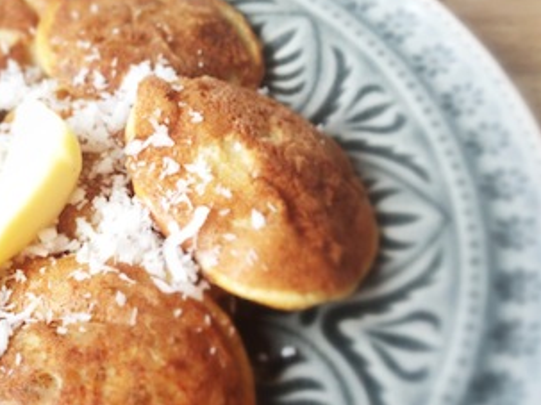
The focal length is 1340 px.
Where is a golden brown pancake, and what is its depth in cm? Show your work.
Position in the image: (250, 191)
Edge pixels: (138, 97), (359, 281)
Apparent size = √((359 - 138)² + (281 - 97)²) = 288 px
Physical size ≈ 7.2 cm
Distance from the camera = focal length · physical size / apparent size = 1340 · 7.2 / 288 = 33.5 cm
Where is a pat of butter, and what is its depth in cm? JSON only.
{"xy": [25, 190], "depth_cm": 32.9}
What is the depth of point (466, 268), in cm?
33.9
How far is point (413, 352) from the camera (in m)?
0.33
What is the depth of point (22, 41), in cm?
39.3
